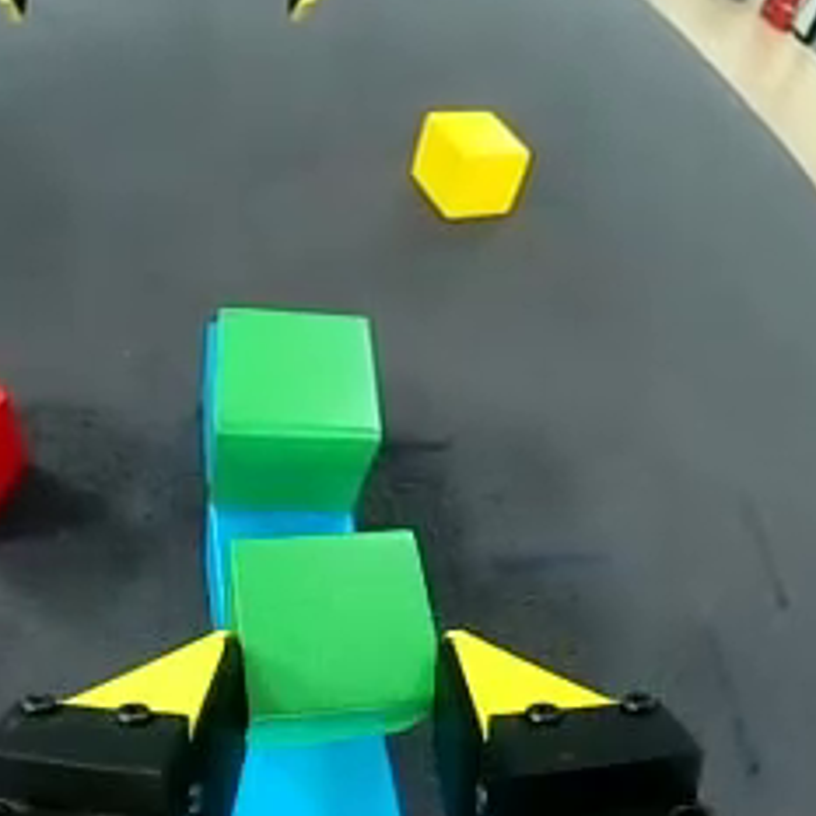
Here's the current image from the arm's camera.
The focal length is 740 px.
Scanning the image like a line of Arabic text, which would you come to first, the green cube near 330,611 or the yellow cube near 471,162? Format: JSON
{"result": "the yellow cube"}
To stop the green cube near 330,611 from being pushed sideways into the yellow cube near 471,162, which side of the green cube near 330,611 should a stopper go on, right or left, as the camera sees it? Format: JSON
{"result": "right"}
